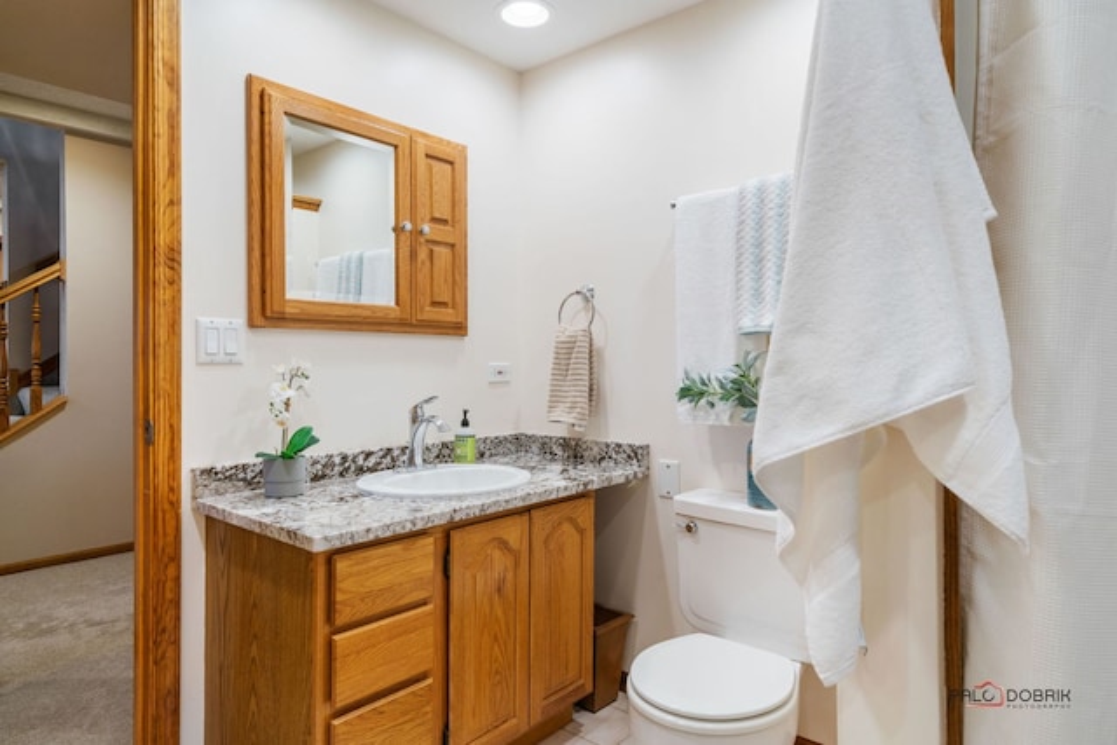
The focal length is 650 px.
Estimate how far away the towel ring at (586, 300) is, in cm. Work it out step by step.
Opposite edges: (589, 285), (589, 326)
True size ~ 15.3 cm
Size in pixels = 326 - 285 = 41 px
Distance from the camera = focal length * true size / size in pixels = 650 * 15.3 / 41 = 242.6 cm
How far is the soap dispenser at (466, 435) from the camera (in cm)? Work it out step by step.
Opposite edges: (465, 408), (464, 463)
True size ~ 18.9 cm
Size in pixels = sqrt((465 - 464)**2 + (463 - 408)**2) = 55 px
Distance from the camera = focal length * true size / size in pixels = 650 * 18.9 / 55 = 223.4 cm
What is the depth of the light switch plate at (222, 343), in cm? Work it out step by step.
Opposite edges: (195, 341), (243, 341)
True size ~ 12.5 cm
Size in pixels = 243 - 195 = 48 px
Distance from the camera = focal length * true size / size in pixels = 650 * 12.5 / 48 = 169.3 cm
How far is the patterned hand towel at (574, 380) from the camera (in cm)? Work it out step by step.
Opposite edges: (576, 328), (569, 428)
True size ~ 35.9 cm
Size in pixels = sqrt((576 - 569)**2 + (428 - 328)**2) = 100 px
Distance from the camera = focal length * true size / size in pixels = 650 * 35.9 / 100 = 233.3 cm
